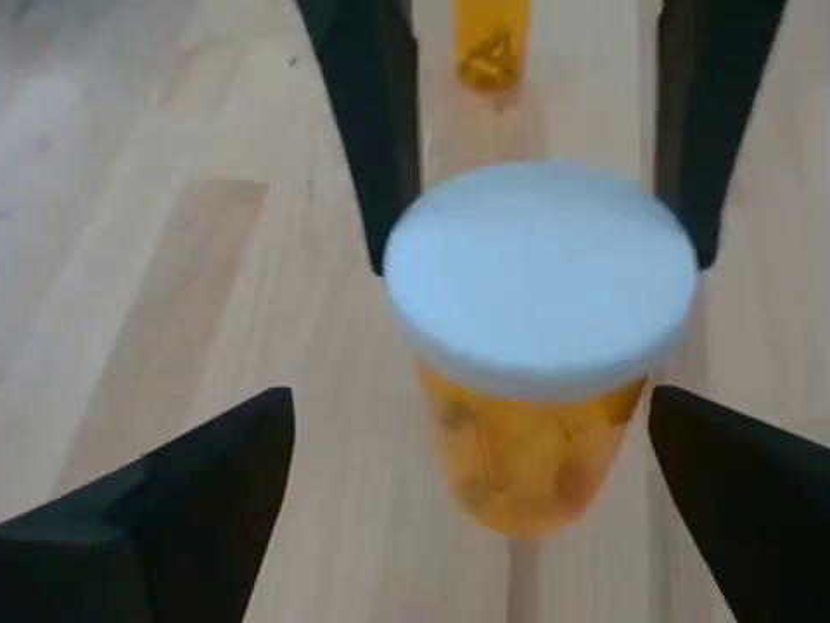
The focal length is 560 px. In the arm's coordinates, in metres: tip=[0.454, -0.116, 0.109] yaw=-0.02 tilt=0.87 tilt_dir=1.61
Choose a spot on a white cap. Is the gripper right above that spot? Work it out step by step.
White cap: pixel (540, 276)
Spot straight below the gripper: (476, 414)
Offset right in the image ≈ 0.009 m
Offset up in the image ≈ 0.005 m
Image right, in the arm's axes = (cos(yaw), sin(yaw)) = (cos(-0.02), sin(-0.02)) = (1.000, -0.020)
Image up, in the arm's axes = (-sin(yaw), cos(yaw)) = (0.020, 1.000)
Move = offset right × image right + offset up × image up = 0.009 × (1.000, -0.020) + 0.005 × (0.020, 1.000) = (0.009, 0.005) m
Target = tip + move = (0.454, -0.116) + (0.009, 0.005) = (0.463, -0.111) m
Distance to move = √(0.009² + 0.005²) = 0.010 m
Lined up (within 0.02 m)? 0.010 < 0.02, so yes
